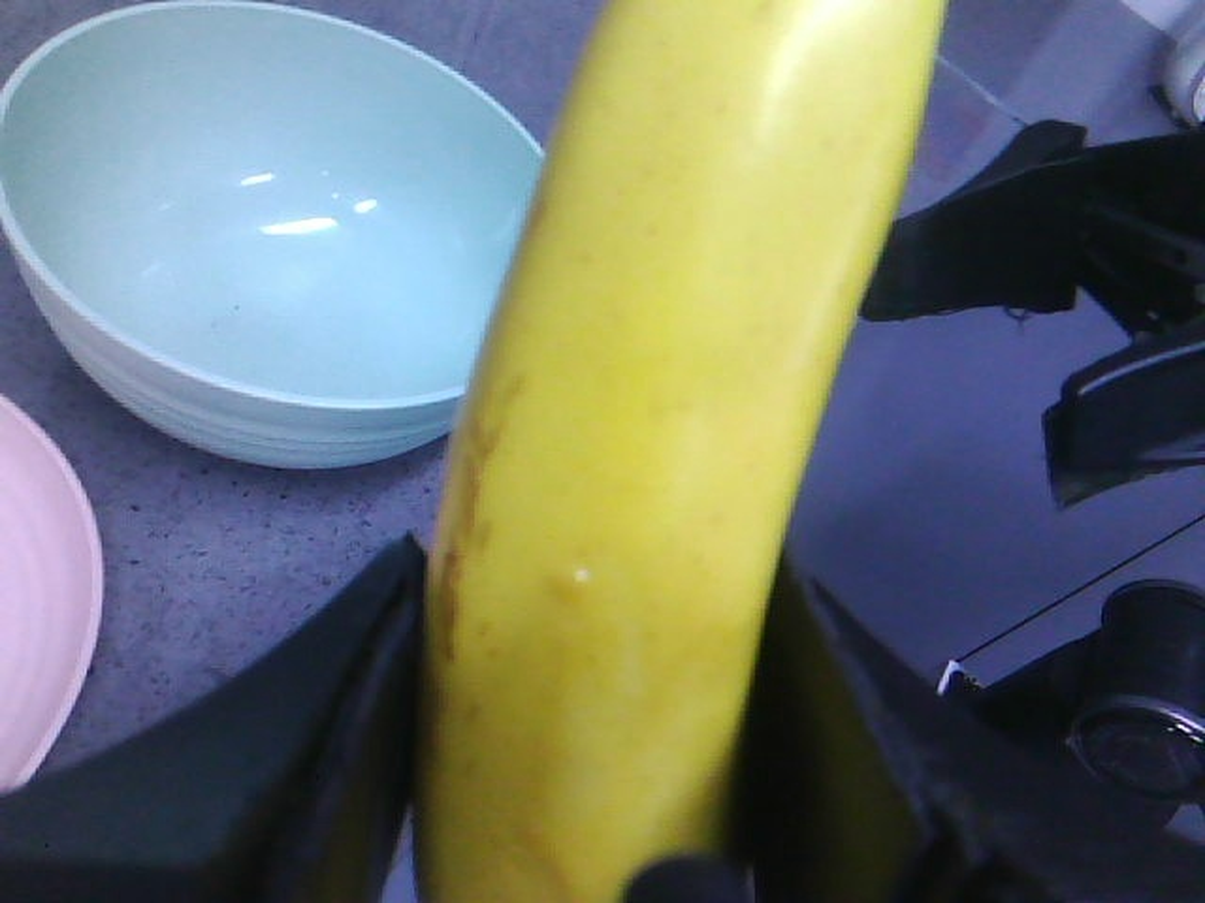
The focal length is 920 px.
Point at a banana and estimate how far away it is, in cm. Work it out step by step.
Pixel: (729, 158)
Edges: (469, 393), (798, 482)
Apparent size = sqrt((798 - 469)**2 + (482 - 393)**2) = 341 px
Physical size ~ 3.7 cm
Depth = focal length * physical size / apparent size = 920 * 3.7 / 341 = 10.0 cm
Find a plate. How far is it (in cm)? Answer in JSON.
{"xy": [51, 574], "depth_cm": 29.3}
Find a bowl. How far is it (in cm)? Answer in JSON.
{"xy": [266, 205], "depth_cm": 40.8}
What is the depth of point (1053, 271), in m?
0.26
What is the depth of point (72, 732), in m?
0.28
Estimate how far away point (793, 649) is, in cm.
9.9
